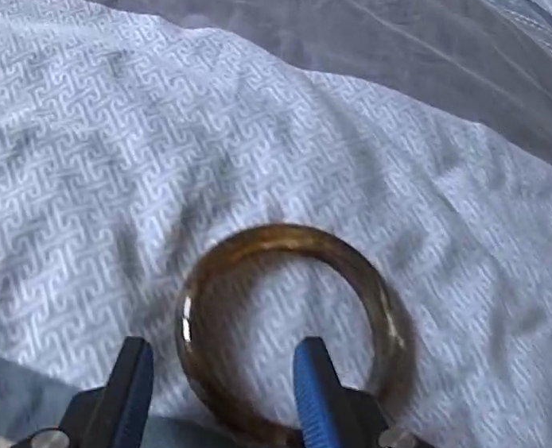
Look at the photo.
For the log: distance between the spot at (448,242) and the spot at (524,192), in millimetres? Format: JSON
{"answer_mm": 72}

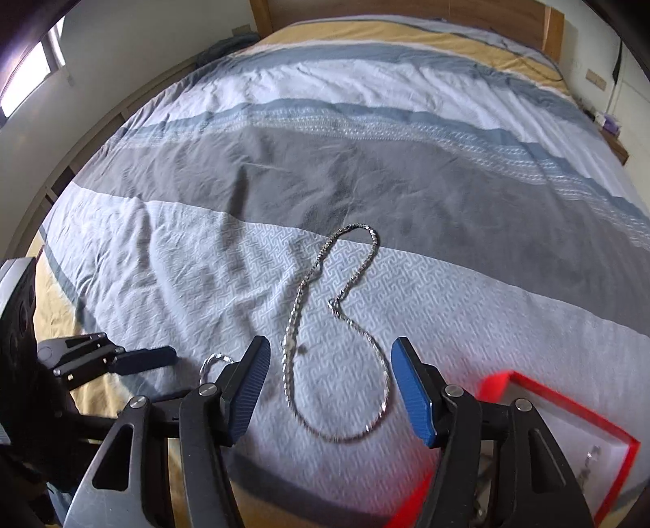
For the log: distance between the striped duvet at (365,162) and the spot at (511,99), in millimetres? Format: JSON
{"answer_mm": 462}

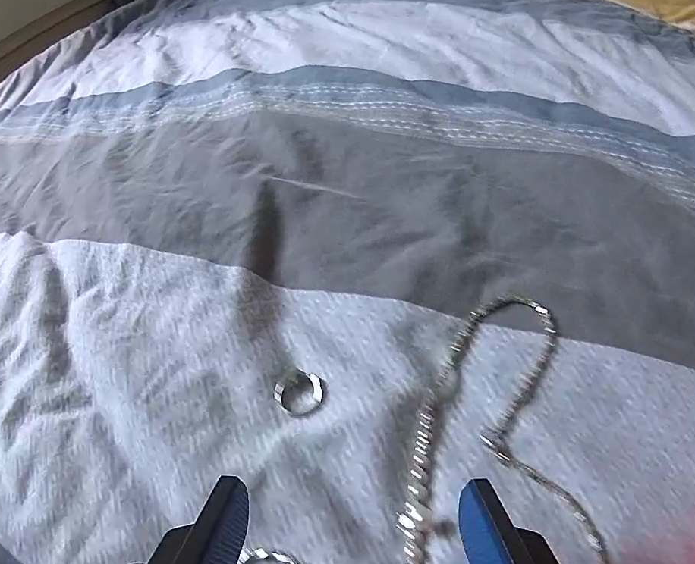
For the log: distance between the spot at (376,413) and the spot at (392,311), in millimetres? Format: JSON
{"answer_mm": 50}

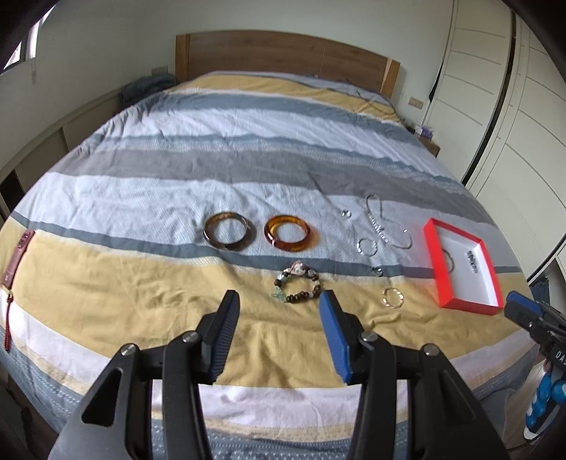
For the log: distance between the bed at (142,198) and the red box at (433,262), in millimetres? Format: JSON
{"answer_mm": 590}

